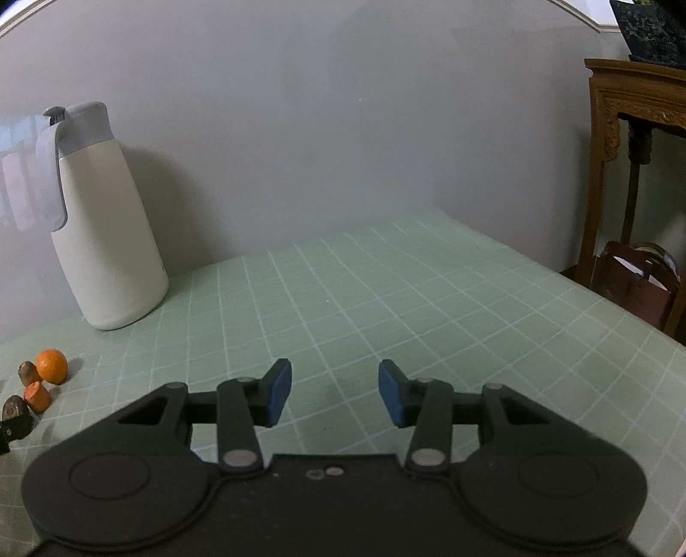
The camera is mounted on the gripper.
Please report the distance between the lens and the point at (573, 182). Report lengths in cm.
roughly 65.0 centimeters
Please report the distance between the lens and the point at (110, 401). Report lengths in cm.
roughly 21.6 centimeters
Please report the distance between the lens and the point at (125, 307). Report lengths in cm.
roughly 31.3 centimeters
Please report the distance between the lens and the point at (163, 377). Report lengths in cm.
roughly 24.1 centimeters
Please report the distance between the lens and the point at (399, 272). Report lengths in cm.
roughly 34.6 centimeters
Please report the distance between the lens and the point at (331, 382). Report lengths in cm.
roughly 22.0 centimeters
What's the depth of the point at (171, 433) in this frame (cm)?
roughly 6.0 centimeters
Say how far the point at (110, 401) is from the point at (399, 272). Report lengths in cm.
roughly 31.9 centimeters
